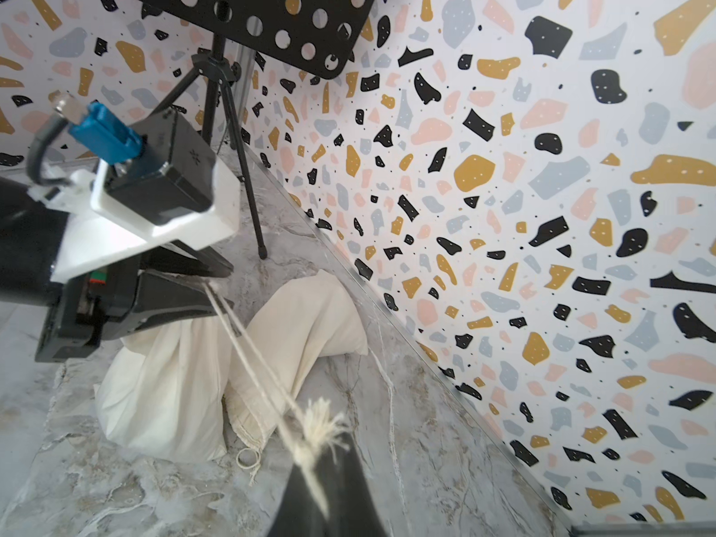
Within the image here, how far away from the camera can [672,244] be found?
436mm

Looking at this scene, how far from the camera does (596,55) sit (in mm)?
413

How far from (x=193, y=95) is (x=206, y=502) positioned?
0.77 m

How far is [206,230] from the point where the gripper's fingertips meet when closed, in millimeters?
94

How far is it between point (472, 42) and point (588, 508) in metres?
0.80

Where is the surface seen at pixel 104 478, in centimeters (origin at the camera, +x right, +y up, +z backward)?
(-30.5, -23.6, -33.2)

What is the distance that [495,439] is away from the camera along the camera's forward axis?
2.167 ft

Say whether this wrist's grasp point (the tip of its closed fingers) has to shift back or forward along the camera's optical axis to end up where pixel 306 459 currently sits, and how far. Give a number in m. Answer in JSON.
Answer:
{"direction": "back", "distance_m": 0.020}

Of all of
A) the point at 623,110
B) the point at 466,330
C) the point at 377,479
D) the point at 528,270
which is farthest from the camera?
the point at 466,330

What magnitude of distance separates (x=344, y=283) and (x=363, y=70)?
0.41 meters

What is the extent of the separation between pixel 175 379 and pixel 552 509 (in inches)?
29.19

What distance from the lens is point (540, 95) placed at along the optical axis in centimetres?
45.6

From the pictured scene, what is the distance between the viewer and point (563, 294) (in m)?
0.53

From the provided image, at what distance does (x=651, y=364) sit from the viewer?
19.42 inches

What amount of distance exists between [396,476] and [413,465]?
4.0 cm

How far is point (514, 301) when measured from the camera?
575 mm

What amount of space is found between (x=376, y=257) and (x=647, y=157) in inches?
17.66

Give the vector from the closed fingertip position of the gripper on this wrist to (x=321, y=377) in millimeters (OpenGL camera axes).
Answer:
(-60, -133, -447)

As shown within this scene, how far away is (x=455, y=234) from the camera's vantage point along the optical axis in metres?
0.59

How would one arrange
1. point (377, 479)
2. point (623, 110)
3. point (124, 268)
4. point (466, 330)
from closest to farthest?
1. point (124, 268)
2. point (623, 110)
3. point (377, 479)
4. point (466, 330)

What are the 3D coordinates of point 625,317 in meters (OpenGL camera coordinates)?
(0.395, -0.069, -0.492)

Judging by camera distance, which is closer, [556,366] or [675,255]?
[675,255]

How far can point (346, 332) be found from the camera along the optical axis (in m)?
0.53

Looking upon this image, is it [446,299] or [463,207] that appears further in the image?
[446,299]

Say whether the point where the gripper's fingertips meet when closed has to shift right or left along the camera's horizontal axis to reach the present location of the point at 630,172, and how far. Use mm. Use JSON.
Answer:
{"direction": "right", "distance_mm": 365}

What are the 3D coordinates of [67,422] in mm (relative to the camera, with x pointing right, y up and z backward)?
(-364, -180, -340)

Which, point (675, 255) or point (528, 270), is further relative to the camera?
point (528, 270)
